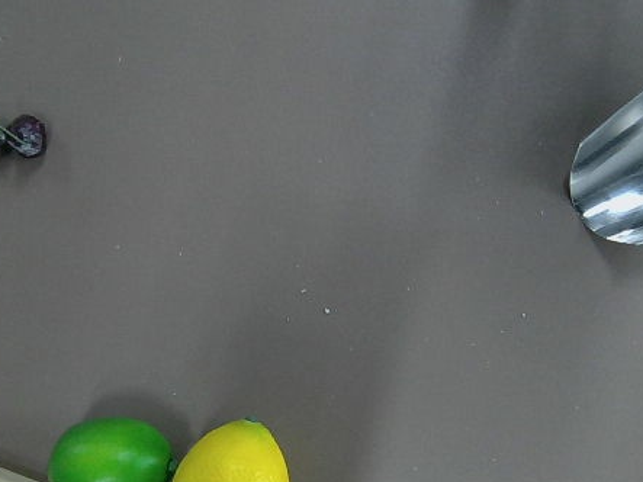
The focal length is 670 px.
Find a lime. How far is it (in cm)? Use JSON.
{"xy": [109, 463], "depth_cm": 37.0}
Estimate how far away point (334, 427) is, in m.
0.406
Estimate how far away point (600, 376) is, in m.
0.395
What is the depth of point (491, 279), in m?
0.406
